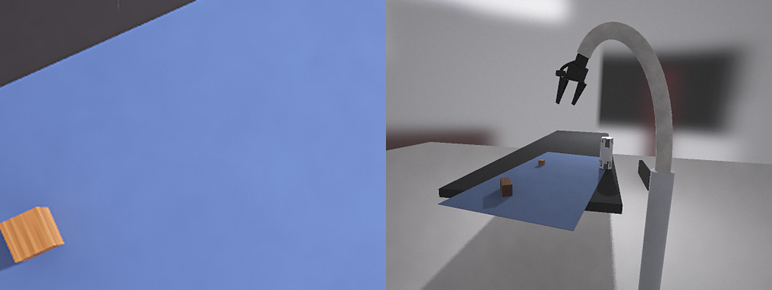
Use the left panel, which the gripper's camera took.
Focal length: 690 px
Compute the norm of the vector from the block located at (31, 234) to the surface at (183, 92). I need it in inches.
4.4 in
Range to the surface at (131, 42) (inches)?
15.5 in
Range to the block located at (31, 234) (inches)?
14.3 in
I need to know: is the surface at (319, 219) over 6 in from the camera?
Yep
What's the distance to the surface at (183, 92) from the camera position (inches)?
15.3 in
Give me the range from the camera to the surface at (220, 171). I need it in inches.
15.1 in
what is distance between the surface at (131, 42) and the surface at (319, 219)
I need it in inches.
5.6 in
